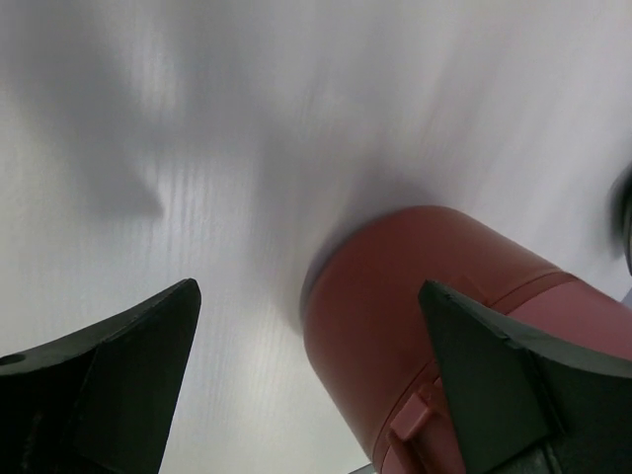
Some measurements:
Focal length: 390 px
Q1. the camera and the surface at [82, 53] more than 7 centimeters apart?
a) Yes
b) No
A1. a

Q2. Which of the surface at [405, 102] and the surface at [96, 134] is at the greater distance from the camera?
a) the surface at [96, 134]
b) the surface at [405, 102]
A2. b

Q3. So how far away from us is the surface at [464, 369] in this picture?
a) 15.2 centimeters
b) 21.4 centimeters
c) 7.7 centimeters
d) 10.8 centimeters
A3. d

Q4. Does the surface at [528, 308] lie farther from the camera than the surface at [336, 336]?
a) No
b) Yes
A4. a

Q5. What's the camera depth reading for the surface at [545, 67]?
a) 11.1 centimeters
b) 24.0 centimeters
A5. b

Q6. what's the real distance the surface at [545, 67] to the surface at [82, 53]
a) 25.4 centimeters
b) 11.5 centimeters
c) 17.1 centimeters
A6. a

